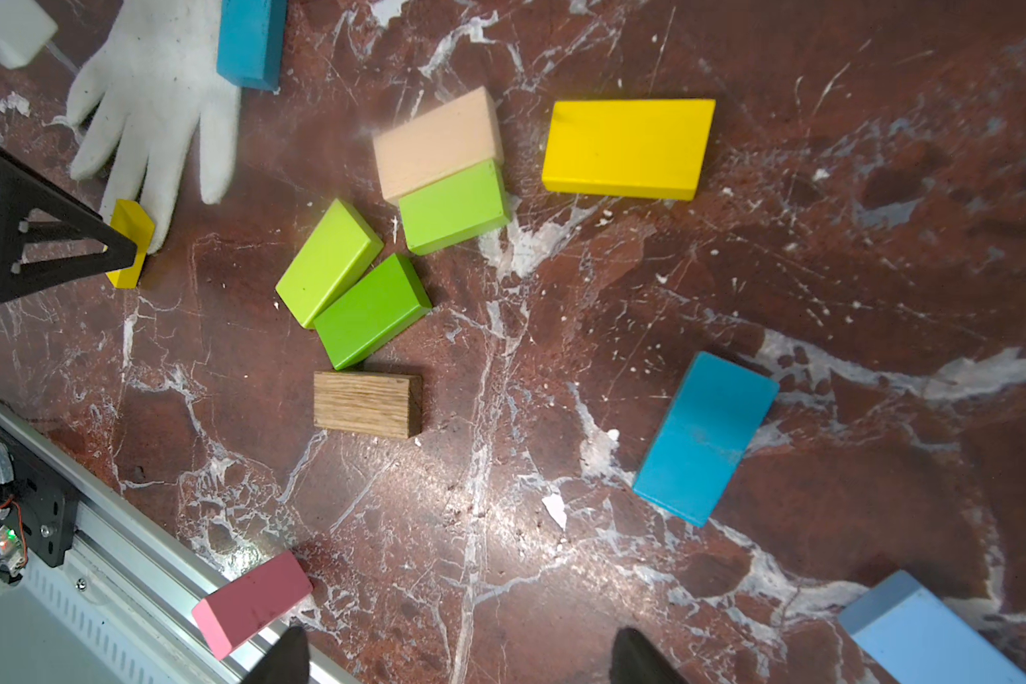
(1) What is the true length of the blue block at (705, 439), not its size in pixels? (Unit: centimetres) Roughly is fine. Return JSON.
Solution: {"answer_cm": 6}
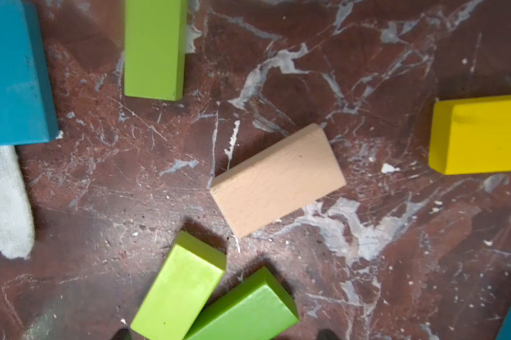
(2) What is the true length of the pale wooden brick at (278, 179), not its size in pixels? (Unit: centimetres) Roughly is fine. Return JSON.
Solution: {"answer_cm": 6}
